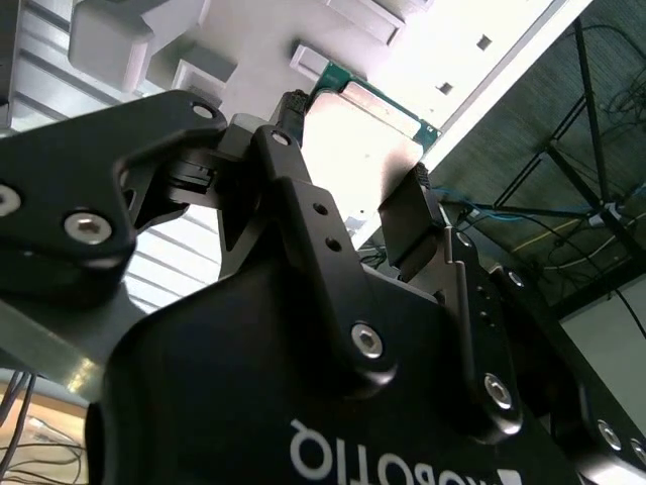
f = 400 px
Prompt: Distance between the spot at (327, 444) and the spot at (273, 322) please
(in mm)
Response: 22mm

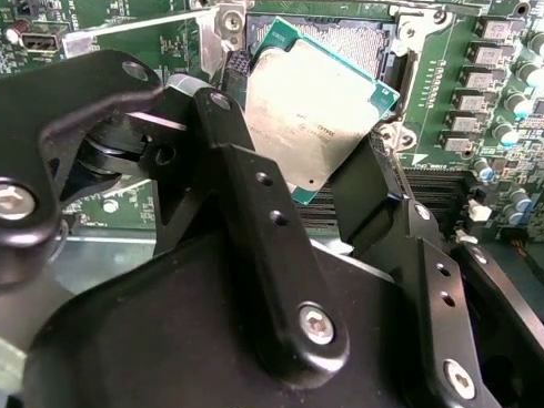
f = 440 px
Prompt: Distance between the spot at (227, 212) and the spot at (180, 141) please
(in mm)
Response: 36mm

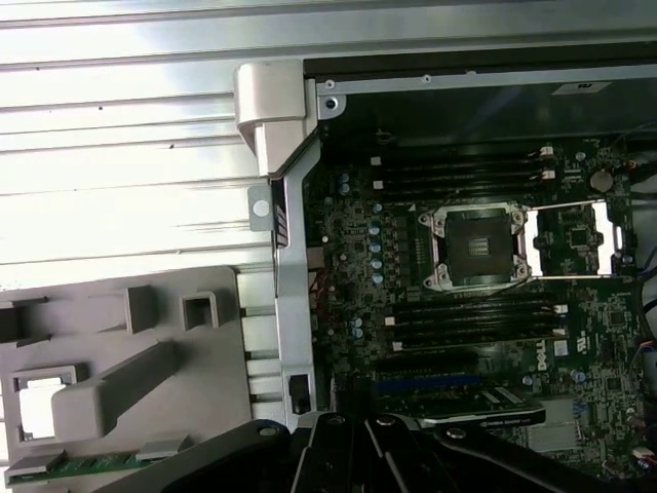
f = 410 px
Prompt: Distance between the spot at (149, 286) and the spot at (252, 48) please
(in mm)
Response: 236mm

